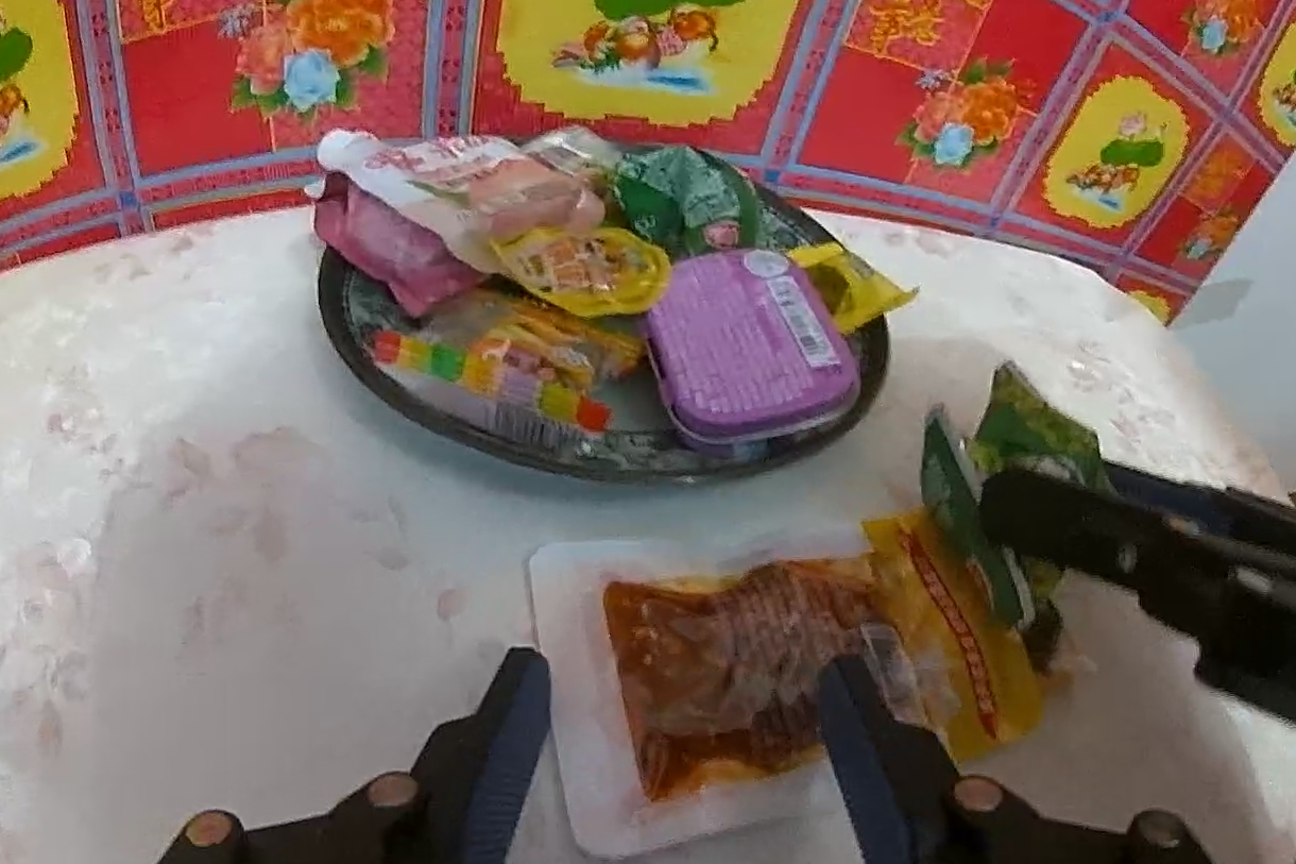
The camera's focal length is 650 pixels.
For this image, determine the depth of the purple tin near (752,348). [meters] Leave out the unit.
0.154
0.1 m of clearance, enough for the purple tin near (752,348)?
Yep
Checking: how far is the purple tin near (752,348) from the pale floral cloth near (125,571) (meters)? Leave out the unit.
0.164
